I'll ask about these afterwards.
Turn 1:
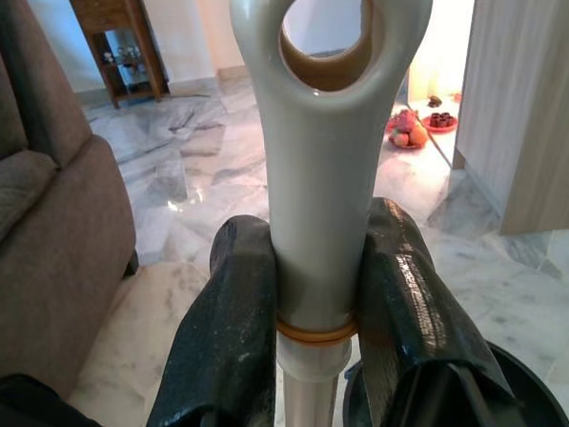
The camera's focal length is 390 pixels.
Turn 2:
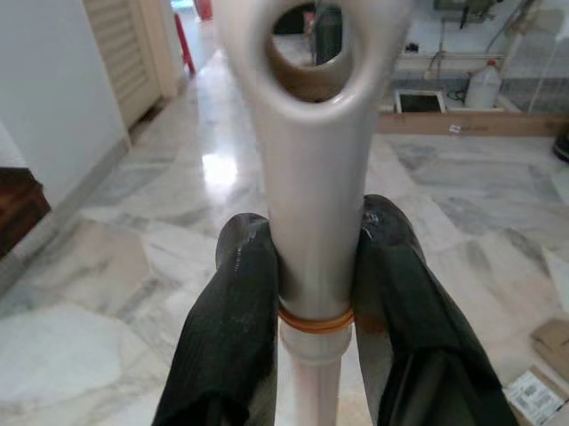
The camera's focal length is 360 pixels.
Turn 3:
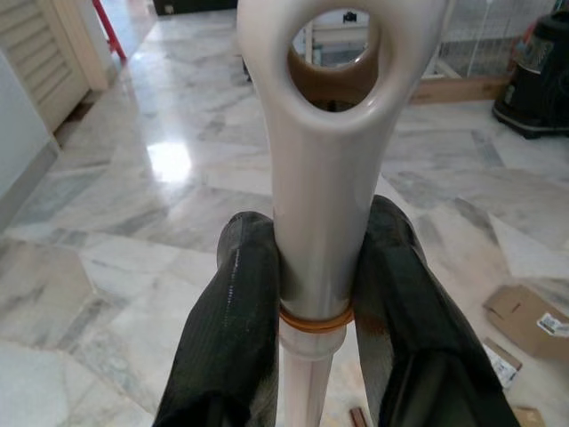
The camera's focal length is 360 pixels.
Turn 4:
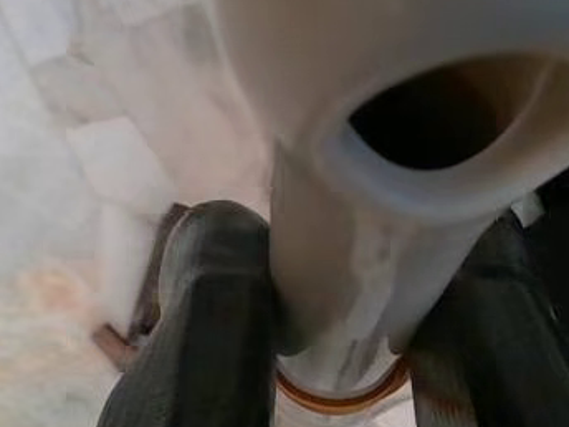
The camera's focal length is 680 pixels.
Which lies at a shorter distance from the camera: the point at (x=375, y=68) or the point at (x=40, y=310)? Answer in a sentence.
Weighing the point at (x=375, y=68) against the point at (x=40, y=310) for camera distance, the nearer is the point at (x=375, y=68).
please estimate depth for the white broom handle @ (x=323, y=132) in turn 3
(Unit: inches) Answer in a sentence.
From where the picture was taken, the white broom handle @ (x=323, y=132) in turn 3 is about 2 inches away.
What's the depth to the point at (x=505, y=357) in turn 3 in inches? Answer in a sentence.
The point at (x=505, y=357) in turn 3 appears at a camera distance of 30 inches.
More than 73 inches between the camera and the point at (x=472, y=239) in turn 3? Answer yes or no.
No
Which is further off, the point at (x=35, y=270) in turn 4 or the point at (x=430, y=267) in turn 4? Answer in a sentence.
As for the point at (x=35, y=270) in turn 4 and the point at (x=430, y=267) in turn 4, the farther away is the point at (x=35, y=270) in turn 4.
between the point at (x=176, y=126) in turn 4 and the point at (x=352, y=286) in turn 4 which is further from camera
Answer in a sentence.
Comparing how far the point at (x=176, y=126) in turn 4 and the point at (x=352, y=286) in turn 4 are from the camera, the farther is the point at (x=176, y=126) in turn 4.
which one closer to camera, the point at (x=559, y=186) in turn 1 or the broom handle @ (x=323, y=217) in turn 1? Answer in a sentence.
Of the point at (x=559, y=186) in turn 1 and the broom handle @ (x=323, y=217) in turn 1, the one in front from the camera's view is the broom handle @ (x=323, y=217) in turn 1.
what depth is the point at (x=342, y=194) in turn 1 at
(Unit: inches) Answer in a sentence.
Along the camera's viewing axis, the point at (x=342, y=194) in turn 1 is 3 inches out.
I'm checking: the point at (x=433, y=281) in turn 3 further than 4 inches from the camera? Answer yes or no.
No
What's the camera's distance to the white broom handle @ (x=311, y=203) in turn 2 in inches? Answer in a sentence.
Measured from the camera, the white broom handle @ (x=311, y=203) in turn 2 is 3 inches away.
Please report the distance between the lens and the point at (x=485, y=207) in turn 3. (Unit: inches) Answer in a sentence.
Looking through the camera, the point at (x=485, y=207) in turn 3 is about 45 inches away.
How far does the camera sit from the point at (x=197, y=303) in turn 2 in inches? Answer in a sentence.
The point at (x=197, y=303) in turn 2 appears at a camera distance of 3 inches.
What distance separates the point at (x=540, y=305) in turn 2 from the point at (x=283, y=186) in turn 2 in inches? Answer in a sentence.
The segment joining the point at (x=540, y=305) in turn 2 and the point at (x=283, y=186) in turn 2 has a length of 44 inches.
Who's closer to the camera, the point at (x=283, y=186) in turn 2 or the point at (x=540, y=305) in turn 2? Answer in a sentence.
Of the point at (x=540, y=305) in turn 2 and the point at (x=283, y=186) in turn 2, the one nearer the lens is the point at (x=283, y=186) in turn 2.
